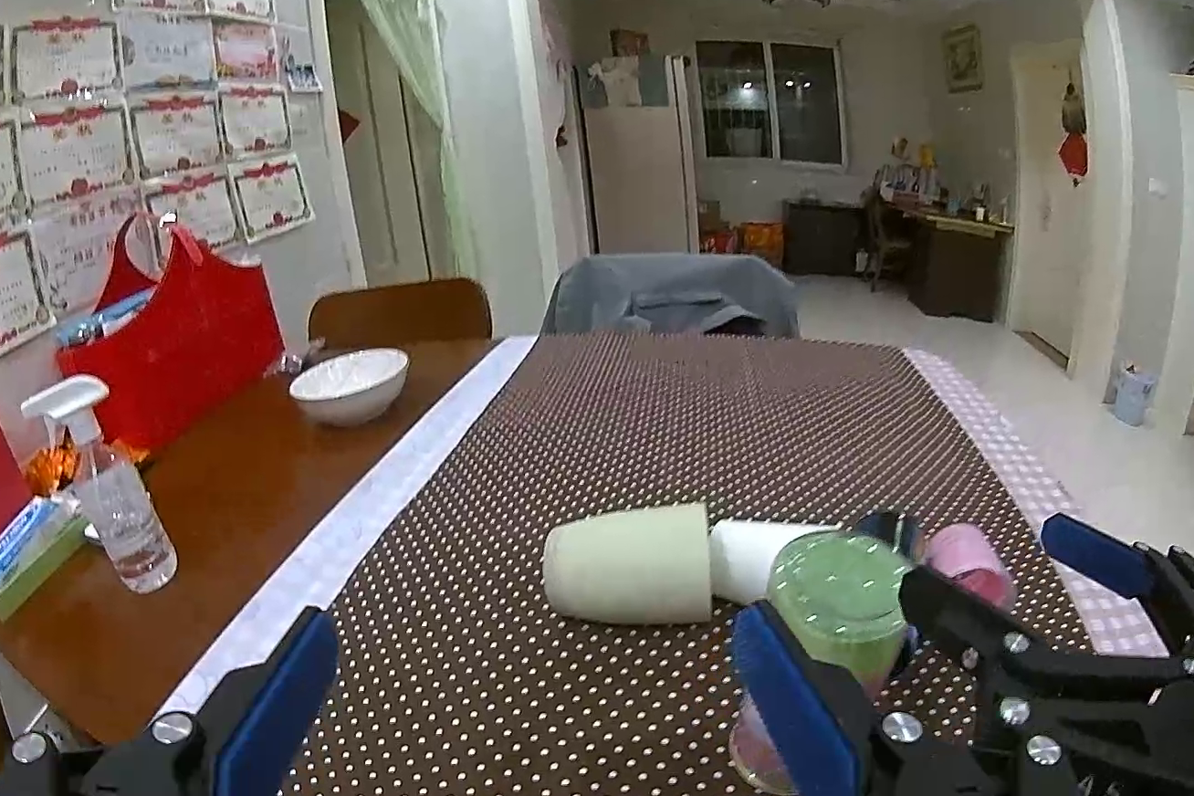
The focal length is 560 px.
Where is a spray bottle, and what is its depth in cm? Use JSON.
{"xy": [109, 489], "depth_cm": 40.6}
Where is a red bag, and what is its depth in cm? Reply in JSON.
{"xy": [206, 333], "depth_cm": 81.2}
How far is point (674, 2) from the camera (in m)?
3.491
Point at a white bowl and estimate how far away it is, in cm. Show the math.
Pixel: (353, 395)
Edges: (299, 405), (407, 372)
Size in pixels = √((407 - 299)² + (405 - 372)²) = 113 px
Physical size ≈ 14.7 cm
Depth = focal length × physical size / size in pixels = 560 × 14.7 / 113 = 72.8 cm
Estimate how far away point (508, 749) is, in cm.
28.8
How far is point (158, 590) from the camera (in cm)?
44.2
